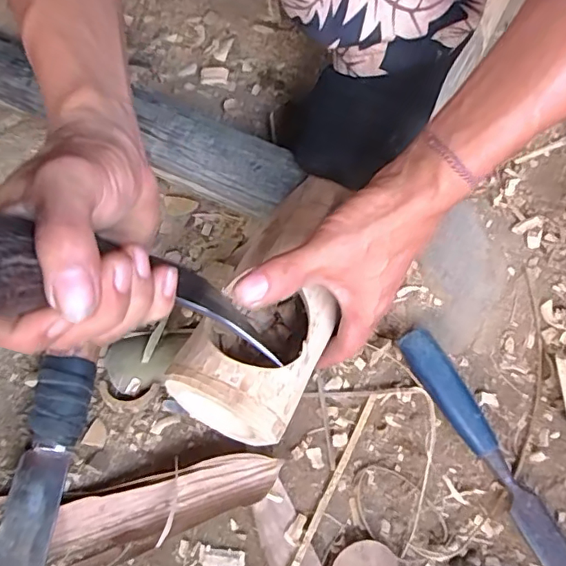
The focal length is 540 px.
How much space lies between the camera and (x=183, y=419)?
0.39 metres

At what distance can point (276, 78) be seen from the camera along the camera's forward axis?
0.56 metres

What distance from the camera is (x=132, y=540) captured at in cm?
34.7

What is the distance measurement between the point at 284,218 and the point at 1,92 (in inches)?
11.27

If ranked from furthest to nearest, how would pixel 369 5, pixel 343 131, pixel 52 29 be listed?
pixel 343 131 → pixel 369 5 → pixel 52 29

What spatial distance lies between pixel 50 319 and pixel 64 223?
41mm

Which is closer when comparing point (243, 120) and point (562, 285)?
point (562, 285)

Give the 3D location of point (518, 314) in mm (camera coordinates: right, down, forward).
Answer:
(189, 26, 438)

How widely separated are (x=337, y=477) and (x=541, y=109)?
259 mm

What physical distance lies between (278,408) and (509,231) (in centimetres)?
27.8

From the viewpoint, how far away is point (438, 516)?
0.37 meters

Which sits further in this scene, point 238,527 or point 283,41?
point 283,41

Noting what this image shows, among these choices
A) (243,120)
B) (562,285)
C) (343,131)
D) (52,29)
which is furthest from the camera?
(243,120)

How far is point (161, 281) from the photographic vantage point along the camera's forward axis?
0.846ft

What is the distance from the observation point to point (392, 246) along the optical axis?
307 mm

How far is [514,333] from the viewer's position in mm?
432

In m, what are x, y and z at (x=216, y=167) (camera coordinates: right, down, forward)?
(-0.051, -0.088, 0.419)

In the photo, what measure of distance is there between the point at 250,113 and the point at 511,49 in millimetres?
301

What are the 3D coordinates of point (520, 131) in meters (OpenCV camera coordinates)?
(0.118, -0.075, 0.278)

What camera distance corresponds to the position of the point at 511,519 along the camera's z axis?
367mm

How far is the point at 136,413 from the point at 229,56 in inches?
15.08

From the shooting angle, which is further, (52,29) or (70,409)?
(70,409)

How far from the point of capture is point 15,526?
33.9cm
